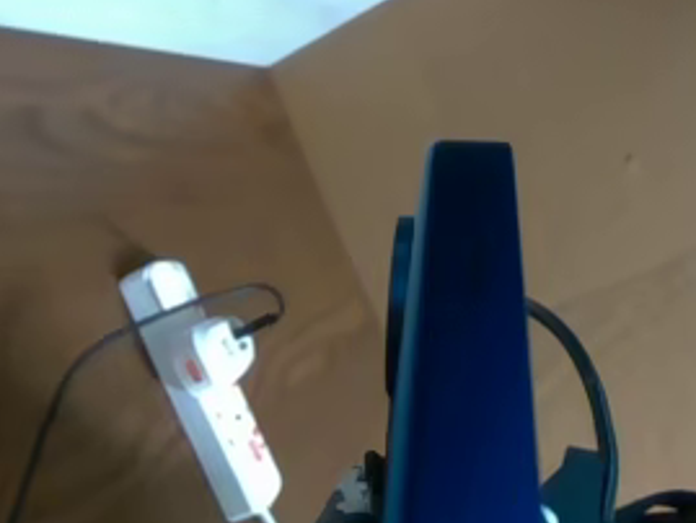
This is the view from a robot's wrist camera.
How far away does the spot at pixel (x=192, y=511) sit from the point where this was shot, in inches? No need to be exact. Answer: The camera is 25 inches from the spot at pixel (x=192, y=511).
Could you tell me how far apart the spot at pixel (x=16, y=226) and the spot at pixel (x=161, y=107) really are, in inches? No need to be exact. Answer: 10 inches or so.
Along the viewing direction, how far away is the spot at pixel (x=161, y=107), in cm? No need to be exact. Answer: The depth is 82 centimeters.
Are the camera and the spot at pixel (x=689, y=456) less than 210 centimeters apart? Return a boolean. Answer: True
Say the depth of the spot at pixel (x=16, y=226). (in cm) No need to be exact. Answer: Maybe 60 centimeters.
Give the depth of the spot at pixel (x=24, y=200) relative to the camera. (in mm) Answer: It's about 613 millimeters away.
